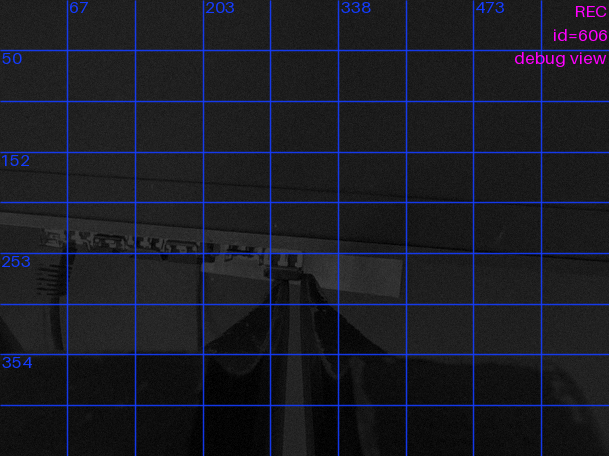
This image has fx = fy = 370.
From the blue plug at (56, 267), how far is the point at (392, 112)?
The straight-line distance between the blue plug at (56, 267) and the point at (392, 112) is 15.0 centimeters.
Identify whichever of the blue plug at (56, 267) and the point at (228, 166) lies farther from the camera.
Given the blue plug at (56, 267) and the point at (228, 166), the farther one from the lens is the blue plug at (56, 267).
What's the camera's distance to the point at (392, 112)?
The z-distance from the camera to the point at (392, 112) is 12.3 centimeters.
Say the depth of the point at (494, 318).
The point at (494, 318) appears at a camera distance of 40.3 centimeters.
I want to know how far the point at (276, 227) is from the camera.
The camera sees the point at (276, 227) at a depth of 12.7 centimeters.
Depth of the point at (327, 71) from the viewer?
The point at (327, 71) has a depth from the camera of 12.7 centimeters.
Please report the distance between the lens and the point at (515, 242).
In camera coordinates, the point at (515, 242) has a depth of 11.7 centimeters.
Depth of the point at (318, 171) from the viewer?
The distance between the lens and the point at (318, 171) is 12.6 centimeters.
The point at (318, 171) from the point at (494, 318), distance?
A string stretched from the point at (318, 171) to the point at (494, 318) would measure 36.2 centimeters.
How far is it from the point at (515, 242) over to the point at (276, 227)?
Between the point at (515, 242) and the point at (276, 227), the distance is 7.7 centimeters.
